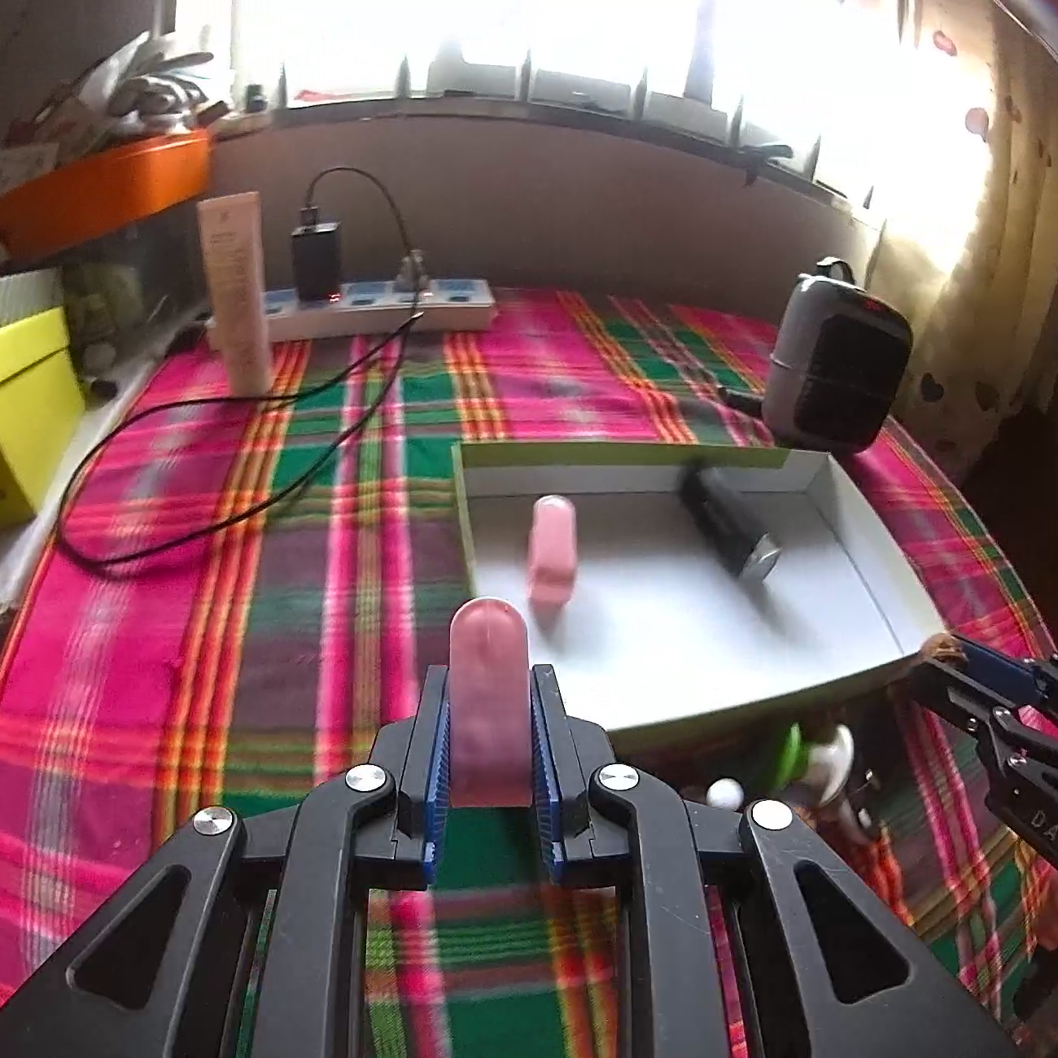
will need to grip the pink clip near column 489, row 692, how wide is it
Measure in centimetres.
About 1.7 cm.
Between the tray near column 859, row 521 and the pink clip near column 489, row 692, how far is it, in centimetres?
About 26.8 cm.
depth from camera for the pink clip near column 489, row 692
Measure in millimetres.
About 105 mm.
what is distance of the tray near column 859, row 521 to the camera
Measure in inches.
About 9.6 in.
